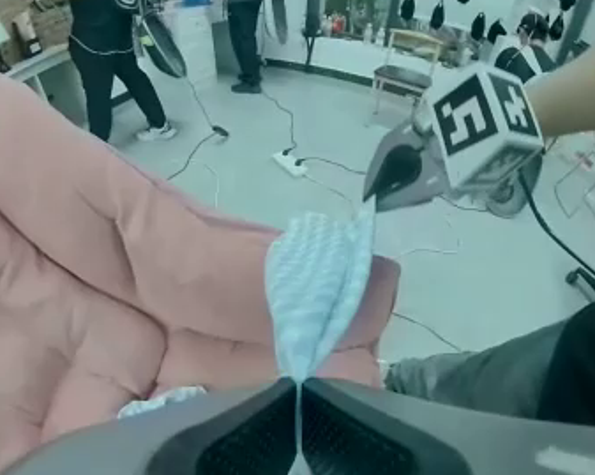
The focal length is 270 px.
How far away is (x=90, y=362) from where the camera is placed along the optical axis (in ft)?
1.07

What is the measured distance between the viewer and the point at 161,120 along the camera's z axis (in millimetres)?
1691

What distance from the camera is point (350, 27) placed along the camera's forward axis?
2.40 meters

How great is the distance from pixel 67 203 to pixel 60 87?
2093 millimetres

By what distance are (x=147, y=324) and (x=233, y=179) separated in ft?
3.69

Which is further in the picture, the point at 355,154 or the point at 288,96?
the point at 288,96

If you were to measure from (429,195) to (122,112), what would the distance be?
2.68 m

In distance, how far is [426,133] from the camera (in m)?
0.24

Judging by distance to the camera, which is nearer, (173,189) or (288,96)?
(173,189)

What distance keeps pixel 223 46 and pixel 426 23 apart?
2.03 meters

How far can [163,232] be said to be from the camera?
342mm

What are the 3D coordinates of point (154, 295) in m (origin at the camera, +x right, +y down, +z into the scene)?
(-0.223, 0.090, 0.379)

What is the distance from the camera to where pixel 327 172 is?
1.48 metres

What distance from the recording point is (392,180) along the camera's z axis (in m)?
0.30

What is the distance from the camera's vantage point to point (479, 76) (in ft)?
0.52

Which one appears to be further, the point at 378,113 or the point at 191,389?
the point at 378,113

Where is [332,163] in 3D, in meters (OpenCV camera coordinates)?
(0.210, -0.441, 1.548)
